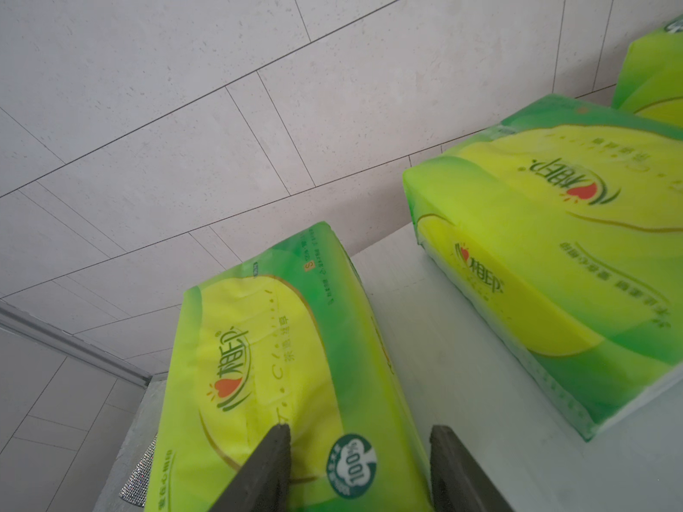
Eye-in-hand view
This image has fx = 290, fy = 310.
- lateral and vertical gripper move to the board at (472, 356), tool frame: 61 mm to the right, 21 mm down
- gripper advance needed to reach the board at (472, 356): 60 mm
